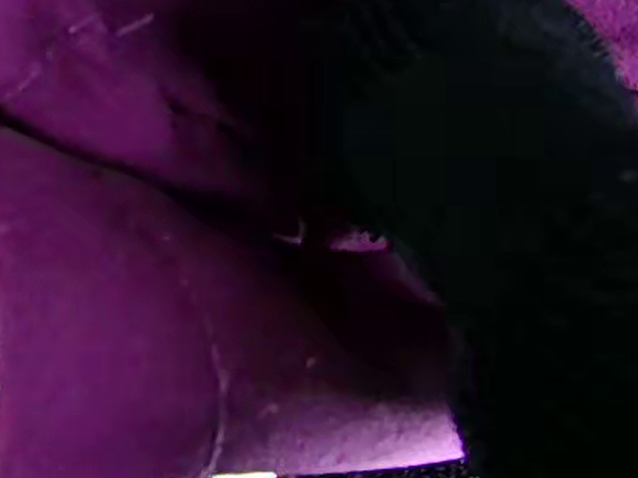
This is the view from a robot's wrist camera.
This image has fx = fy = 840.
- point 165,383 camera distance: 3.1 inches
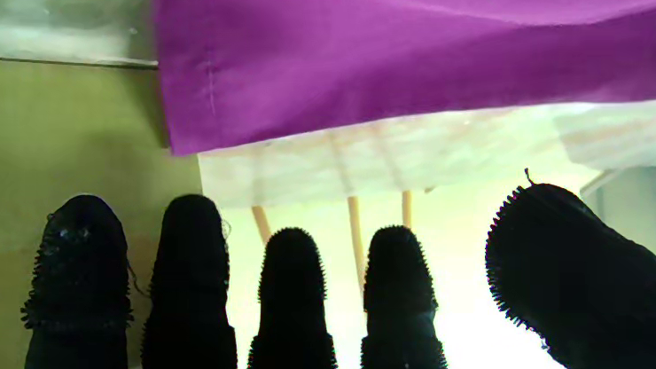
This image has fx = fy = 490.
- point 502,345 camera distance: 20.5 inches
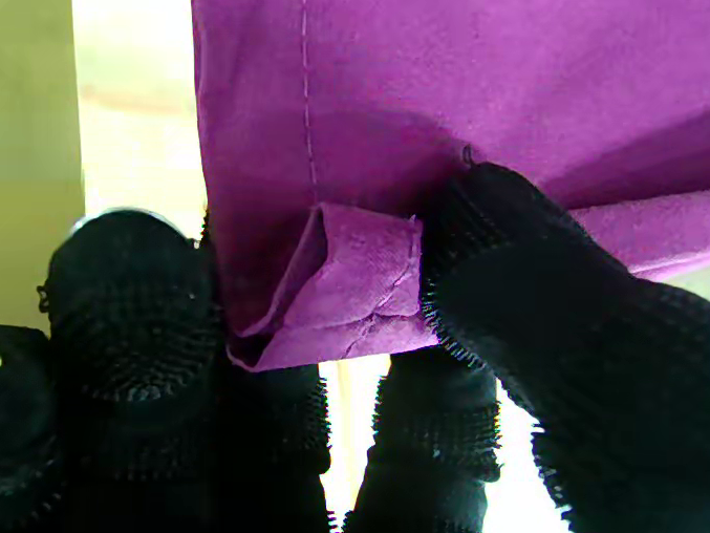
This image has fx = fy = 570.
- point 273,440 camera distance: 4.2 inches
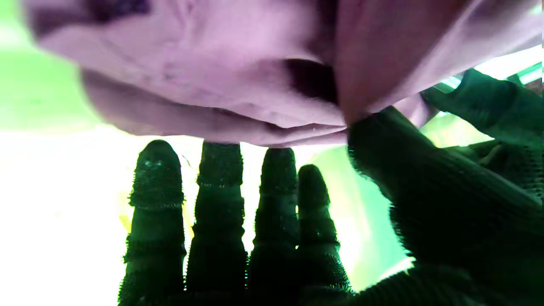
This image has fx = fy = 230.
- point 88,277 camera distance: 13.7 inches
